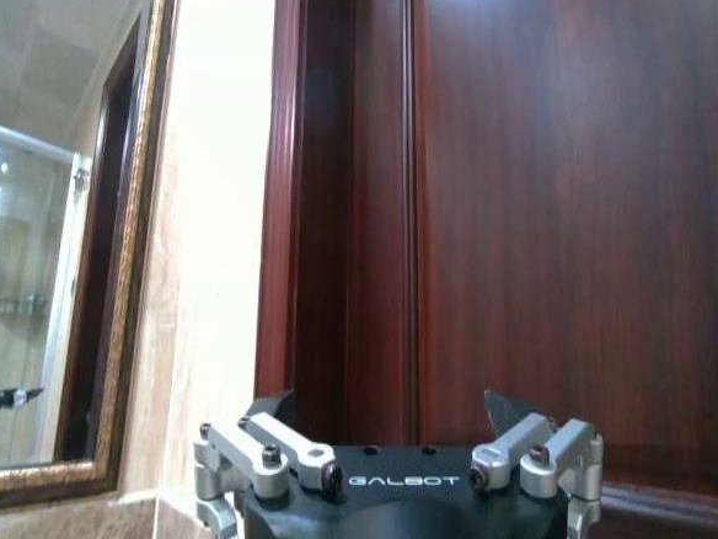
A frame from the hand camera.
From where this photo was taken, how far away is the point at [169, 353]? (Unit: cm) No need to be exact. About 86 centimeters.
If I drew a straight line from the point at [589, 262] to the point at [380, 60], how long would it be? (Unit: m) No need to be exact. 0.42 meters
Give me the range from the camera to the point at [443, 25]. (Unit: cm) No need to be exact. 57 centimeters from the camera.
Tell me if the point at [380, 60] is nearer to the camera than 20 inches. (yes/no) No
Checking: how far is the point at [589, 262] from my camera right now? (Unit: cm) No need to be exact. I'd say 39 centimeters.
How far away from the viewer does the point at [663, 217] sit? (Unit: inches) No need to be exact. I'd say 14 inches.
